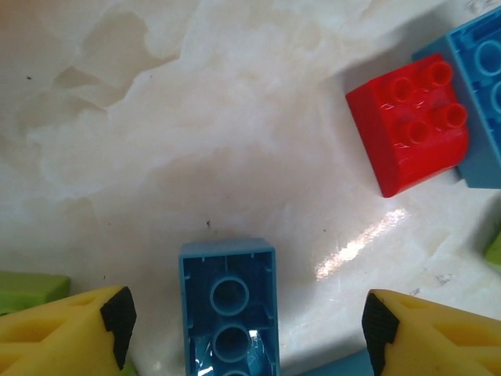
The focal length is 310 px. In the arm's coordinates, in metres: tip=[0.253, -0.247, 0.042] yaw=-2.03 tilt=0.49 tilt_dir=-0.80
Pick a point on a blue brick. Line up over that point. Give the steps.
Blue brick: at (228, 280)
Spot straight below the gripper: (242, 291)
Gap right in the picture ≈ -0.004 m
Gap up in the picture ≈ 0.004 m
Picture right, in the arm's axes = (cos(yaw), sin(yaw)) = (cos(-2.03), sin(-2.03)) = (-0.443, -0.896)
Picture up, in the arm's axes = (-sin(yaw), cos(yaw)) = (0.896, -0.443)
Move = gap right × picture right + gap up × picture up = -0.004 × (-0.443, -0.896) + 0.004 × (0.896, -0.443) = (0.005, 0.002) m
Target = tip + move = (0.253, -0.247) + (0.005, 0.002) = (0.258, -0.245) m
Length of the move = √(0.005² + 0.002²) = 0.005 m
Lined up to begin with (within 0.02 m)? 0.005 < 0.02, so yes
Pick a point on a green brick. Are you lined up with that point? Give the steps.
Green brick: at (23, 290)
Spot straight below the gripper: (242, 291)
Gap right in the picture ≈ -0.070 m
Gap up in the picture ≈ 0.002 m
Picture right, in the arm's axes = (cos(yaw), sin(yaw)) = (cos(-2.03), sin(-2.03)) = (-0.443, -0.896)
Picture up, in the arm's axes = (-sin(yaw), cos(yaw)) = (0.896, -0.443)
Move = gap right × picture right + gap up × picture up = -0.070 × (-0.443, -0.896) + 0.002 × (0.896, -0.443) = (0.033, 0.062) m
Target = tip + move = (0.253, -0.247) + (0.033, 0.062) = (0.286, -0.185) m
Length of the move = √(0.033² + 0.062²) = 0.070 m
Lined up (within 0.02 m)? 0.070 ≥ 0.02, so no
